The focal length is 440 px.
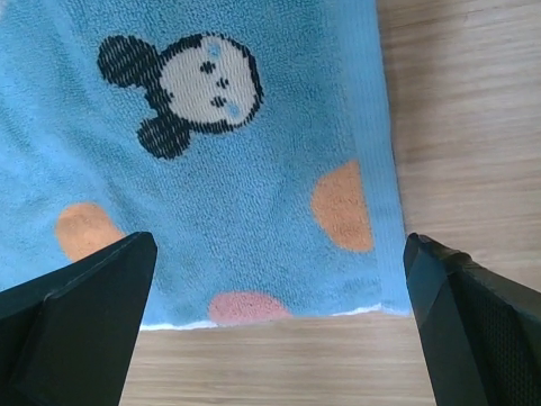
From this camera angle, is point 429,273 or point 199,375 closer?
point 429,273

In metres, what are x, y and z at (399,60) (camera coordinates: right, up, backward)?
(0.045, 0.049, -0.149)

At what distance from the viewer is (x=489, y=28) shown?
0.451ft

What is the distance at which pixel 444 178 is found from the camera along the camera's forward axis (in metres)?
0.17

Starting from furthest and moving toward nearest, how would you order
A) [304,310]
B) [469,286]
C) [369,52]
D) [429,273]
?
1. [304,310]
2. [369,52]
3. [429,273]
4. [469,286]

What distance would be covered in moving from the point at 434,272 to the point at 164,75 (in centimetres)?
11.9

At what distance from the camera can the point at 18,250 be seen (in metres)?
0.24

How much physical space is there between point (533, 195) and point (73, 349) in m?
0.16

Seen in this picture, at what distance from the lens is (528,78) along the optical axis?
143 mm

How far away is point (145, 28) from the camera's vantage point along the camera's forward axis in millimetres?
158

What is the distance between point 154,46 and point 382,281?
0.448 ft

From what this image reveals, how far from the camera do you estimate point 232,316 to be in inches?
9.25

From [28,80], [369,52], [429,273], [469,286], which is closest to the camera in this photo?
[469,286]

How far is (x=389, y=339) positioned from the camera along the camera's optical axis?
225 millimetres

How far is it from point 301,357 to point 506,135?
15.8cm

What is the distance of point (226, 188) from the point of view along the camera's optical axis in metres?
0.19

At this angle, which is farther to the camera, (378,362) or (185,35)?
(378,362)

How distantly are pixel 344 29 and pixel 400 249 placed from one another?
9.4 centimetres

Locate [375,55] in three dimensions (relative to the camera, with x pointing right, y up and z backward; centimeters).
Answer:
(3.5, 5.0, -14.6)

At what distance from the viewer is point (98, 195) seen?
20.8cm

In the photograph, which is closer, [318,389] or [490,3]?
[490,3]

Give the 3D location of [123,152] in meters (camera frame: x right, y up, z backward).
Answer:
(-0.064, 0.022, -0.191)

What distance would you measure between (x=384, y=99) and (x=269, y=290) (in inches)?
4.32
